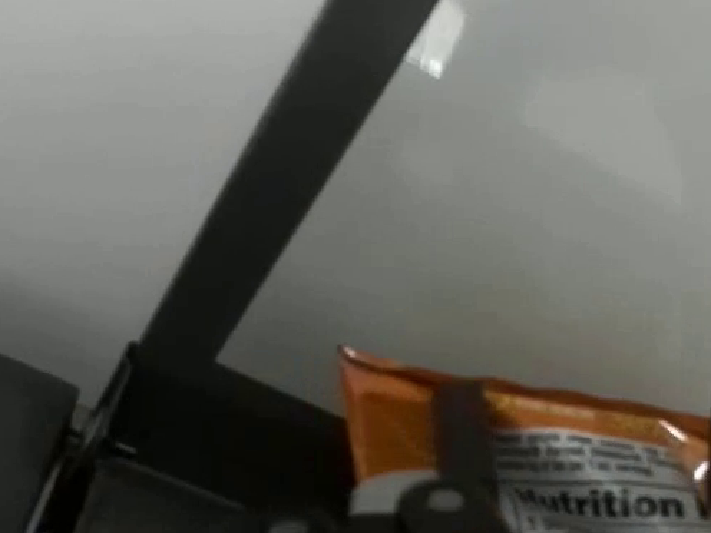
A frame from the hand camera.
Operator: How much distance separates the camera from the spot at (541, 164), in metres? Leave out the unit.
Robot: 0.152
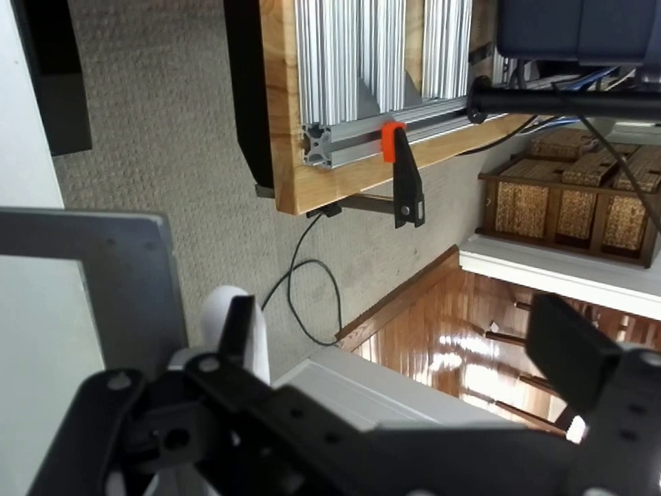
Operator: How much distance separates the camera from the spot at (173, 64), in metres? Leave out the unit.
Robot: 1.122
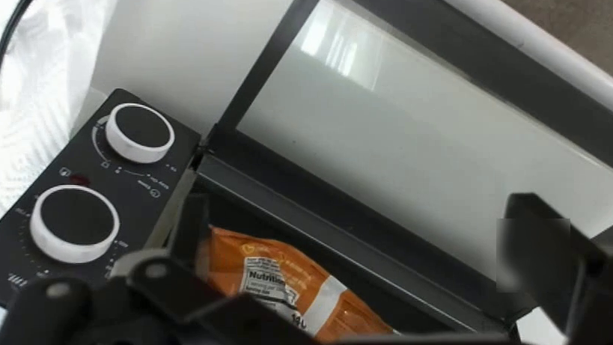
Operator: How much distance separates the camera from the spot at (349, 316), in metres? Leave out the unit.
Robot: 0.353
